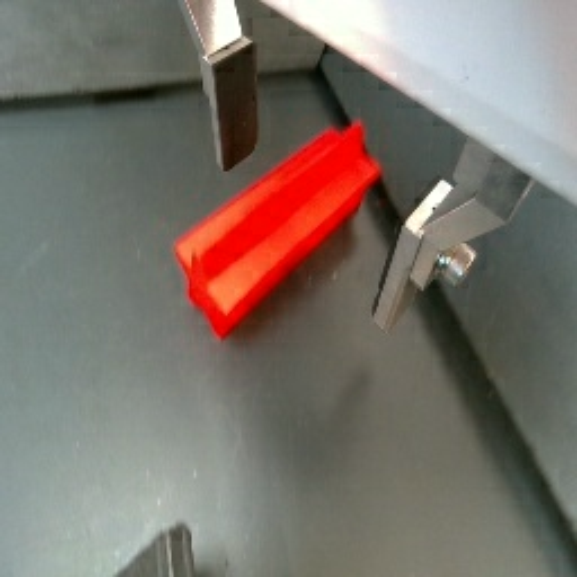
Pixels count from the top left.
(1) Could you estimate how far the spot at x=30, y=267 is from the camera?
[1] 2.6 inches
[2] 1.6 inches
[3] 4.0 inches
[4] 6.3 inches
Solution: 4
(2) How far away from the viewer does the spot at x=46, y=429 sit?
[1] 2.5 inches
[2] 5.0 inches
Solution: 2
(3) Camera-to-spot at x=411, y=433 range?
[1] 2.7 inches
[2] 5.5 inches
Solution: 2
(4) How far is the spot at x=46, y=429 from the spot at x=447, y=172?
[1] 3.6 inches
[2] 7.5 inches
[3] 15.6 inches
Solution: 2
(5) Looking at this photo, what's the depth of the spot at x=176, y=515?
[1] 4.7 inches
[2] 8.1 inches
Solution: 1
